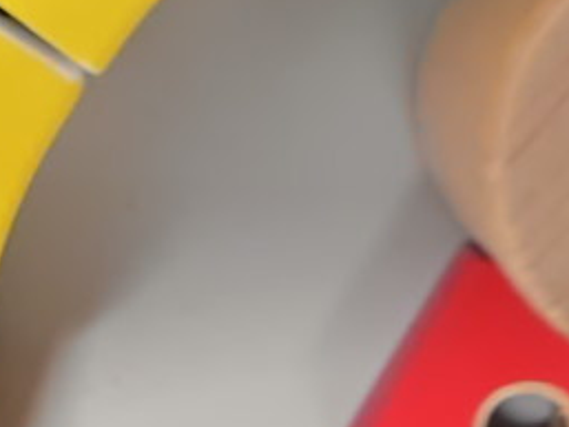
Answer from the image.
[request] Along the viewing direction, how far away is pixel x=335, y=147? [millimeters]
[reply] 142mm
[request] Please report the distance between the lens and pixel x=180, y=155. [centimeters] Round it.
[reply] 14cm
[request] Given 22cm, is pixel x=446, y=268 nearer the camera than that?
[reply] yes
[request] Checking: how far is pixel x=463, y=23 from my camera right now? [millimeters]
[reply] 124mm
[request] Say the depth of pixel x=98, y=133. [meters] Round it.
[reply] 0.14m
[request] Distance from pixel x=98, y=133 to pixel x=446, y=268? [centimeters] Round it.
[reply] 5cm
